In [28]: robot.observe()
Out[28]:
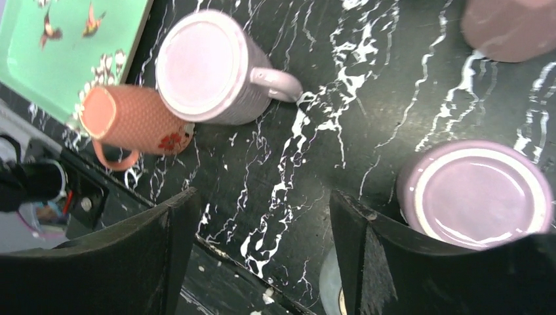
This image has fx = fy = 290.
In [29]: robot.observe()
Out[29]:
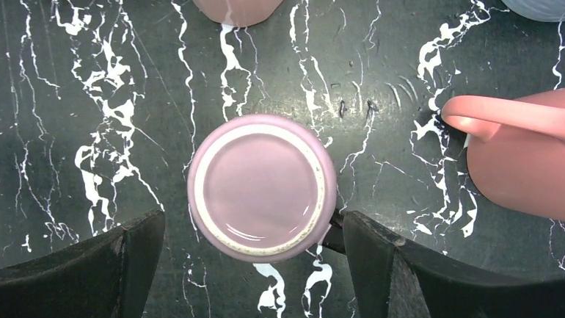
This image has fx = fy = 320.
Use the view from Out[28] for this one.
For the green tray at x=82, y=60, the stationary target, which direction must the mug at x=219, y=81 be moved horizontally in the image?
Left
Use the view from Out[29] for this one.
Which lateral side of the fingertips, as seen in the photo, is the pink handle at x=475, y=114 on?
Right
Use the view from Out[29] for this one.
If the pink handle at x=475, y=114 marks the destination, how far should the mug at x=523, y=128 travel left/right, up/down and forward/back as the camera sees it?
14 millimeters left, 11 millimeters up, 19 millimeters forward
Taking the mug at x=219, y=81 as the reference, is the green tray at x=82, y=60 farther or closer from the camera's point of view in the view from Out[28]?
Farther
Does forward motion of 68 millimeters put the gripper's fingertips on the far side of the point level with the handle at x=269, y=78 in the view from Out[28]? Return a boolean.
False
